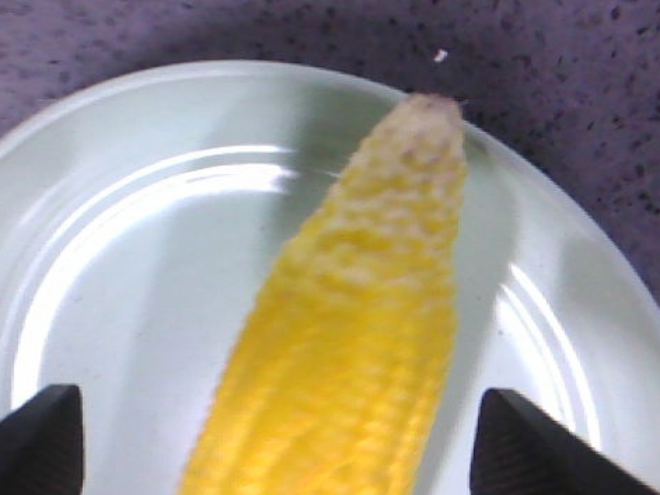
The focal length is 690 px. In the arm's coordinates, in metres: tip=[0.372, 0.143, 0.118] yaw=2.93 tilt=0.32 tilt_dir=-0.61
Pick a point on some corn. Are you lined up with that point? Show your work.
Corn: at (339, 384)
Spot straight below the gripper: (288, 430)
Error right in the image ≈ 0.008 m
Error up in the image ≈ 0.009 m
Image right, in the arm's axes = (cos(yaw), sin(yaw)) = (cos(2.93), sin(2.93)) = (-0.978, 0.210)
Image up, in the arm's axes = (-sin(yaw), cos(yaw)) = (-0.210, -0.978)
Move = error right · image right + error up · image up = 0.008 · (-0.978, 0.210) + 0.009 · (-0.210, -0.978) = (-0.010, -0.007) m
New position = tip + move = (0.372, 0.143) + (-0.010, -0.007) = (0.362, 0.136) m
Distance to move = √((-0.010)² + (-0.007)²) = 0.012 m
Lined up (within 0.02 m)? 0.012 < 0.02, so yes
